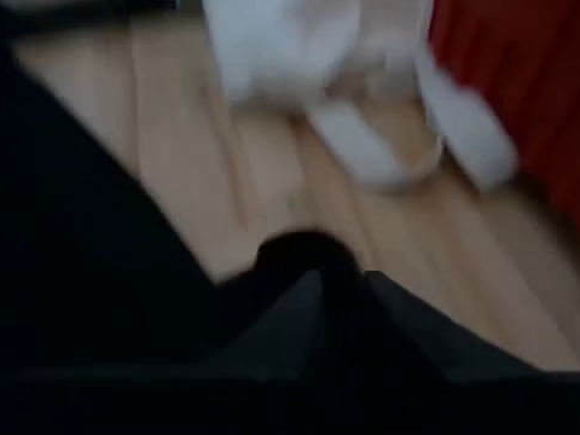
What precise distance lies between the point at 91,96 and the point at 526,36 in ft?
1.33

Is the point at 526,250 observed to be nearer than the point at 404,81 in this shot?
Yes

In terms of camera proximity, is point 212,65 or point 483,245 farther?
point 212,65

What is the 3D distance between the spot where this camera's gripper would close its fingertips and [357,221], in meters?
0.20

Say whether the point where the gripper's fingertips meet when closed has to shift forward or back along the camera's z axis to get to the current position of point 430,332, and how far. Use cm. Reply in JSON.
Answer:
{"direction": "back", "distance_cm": 4.0}

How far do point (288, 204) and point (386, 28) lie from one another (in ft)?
0.69

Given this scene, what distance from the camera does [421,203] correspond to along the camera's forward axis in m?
0.31

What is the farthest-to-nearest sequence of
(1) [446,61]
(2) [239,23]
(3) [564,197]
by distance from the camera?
(2) [239,23] > (1) [446,61] > (3) [564,197]

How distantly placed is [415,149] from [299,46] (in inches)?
5.67

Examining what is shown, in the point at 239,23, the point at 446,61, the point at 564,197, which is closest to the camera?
the point at 564,197

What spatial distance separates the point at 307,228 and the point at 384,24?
0.749 feet

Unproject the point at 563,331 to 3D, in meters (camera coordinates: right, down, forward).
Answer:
(0.177, 0.074, 0.243)

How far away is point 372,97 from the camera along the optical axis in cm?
37.3

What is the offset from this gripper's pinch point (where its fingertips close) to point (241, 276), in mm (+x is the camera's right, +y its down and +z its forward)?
(-50, 23, 174)

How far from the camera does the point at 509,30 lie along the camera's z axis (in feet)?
0.84

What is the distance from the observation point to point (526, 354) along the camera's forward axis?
237mm

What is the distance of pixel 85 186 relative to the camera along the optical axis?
330 mm

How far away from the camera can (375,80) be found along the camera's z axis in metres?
0.37

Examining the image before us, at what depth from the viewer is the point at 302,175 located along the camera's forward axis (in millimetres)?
336

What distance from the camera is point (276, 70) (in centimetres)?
35.2

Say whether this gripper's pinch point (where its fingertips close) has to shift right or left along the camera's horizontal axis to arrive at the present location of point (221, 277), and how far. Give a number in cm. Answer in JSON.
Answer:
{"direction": "left", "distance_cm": 6.5}

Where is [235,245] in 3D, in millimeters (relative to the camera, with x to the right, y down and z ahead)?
(-42, 22, 302)

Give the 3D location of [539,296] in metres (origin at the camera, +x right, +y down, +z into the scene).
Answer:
(0.170, 0.054, 0.257)

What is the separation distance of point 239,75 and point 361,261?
21.2 cm

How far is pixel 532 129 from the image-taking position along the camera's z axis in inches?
10.24

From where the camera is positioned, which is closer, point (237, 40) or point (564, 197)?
point (564, 197)

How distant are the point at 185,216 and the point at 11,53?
33.8 centimetres
